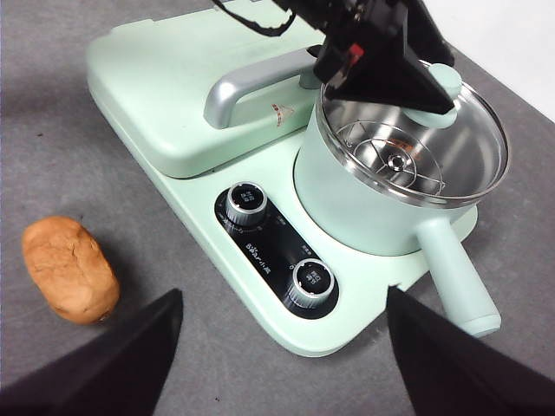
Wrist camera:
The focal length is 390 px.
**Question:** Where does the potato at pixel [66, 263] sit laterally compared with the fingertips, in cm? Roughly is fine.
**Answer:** To line the gripper up with the potato at pixel [66, 263], it needs to move 16 centimeters to the left.

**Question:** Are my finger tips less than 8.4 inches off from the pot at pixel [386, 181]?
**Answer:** yes

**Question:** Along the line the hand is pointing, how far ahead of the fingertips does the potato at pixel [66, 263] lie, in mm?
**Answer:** The forward offset of the potato at pixel [66, 263] from the gripper's fingertips along the tool axis is 152 millimeters.

